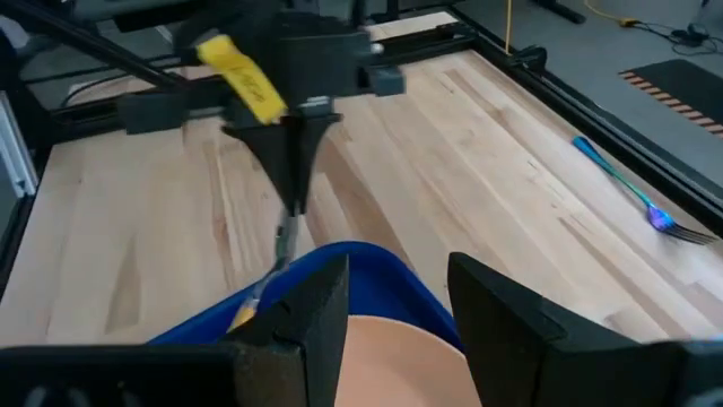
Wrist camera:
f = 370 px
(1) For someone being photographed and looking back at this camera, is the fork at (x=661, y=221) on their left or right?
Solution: Left.
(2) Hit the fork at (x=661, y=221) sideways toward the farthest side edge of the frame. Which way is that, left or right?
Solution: Left.
